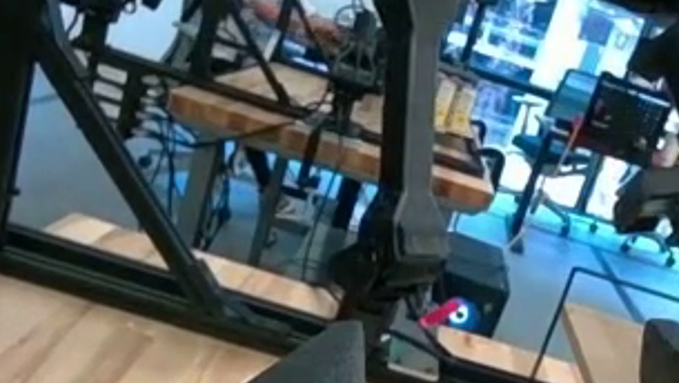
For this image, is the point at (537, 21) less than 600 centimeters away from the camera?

Yes

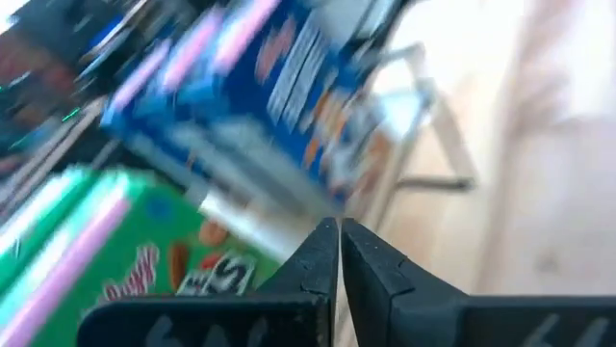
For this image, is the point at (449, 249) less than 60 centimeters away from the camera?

Yes

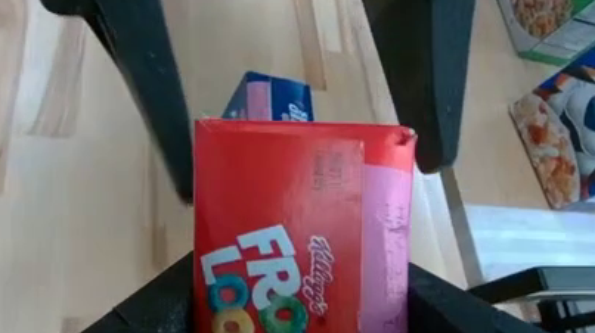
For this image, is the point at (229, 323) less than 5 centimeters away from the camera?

No

